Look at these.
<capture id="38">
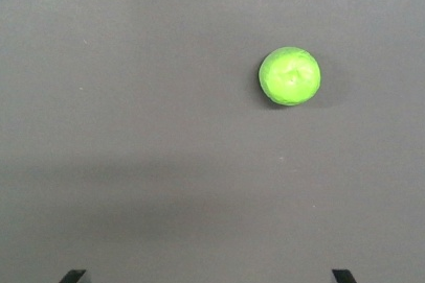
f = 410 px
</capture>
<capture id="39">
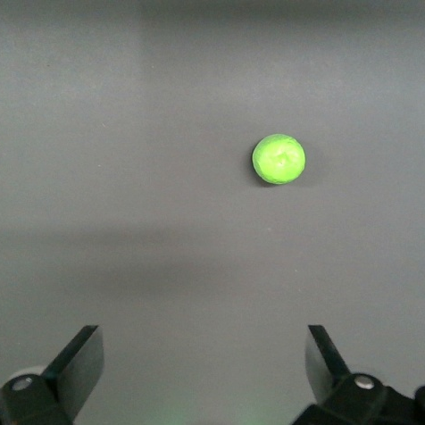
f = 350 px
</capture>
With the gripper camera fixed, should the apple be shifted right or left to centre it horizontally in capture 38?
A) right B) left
B
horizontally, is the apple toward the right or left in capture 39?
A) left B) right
B
